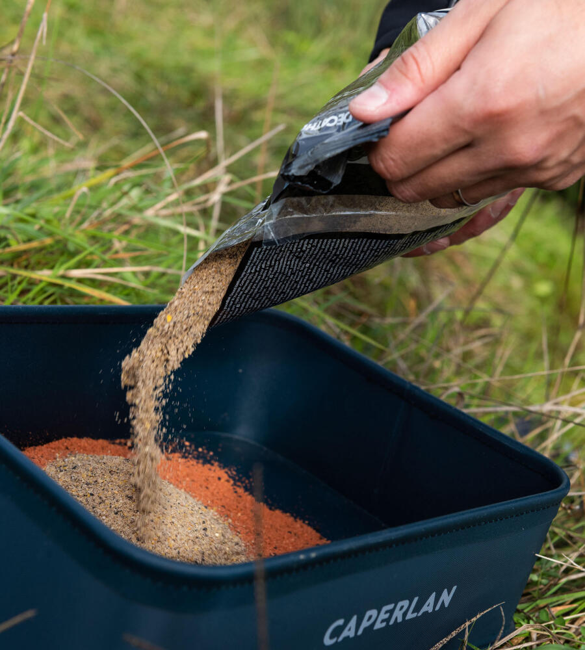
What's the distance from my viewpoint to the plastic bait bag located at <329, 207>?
About 605 millimetres

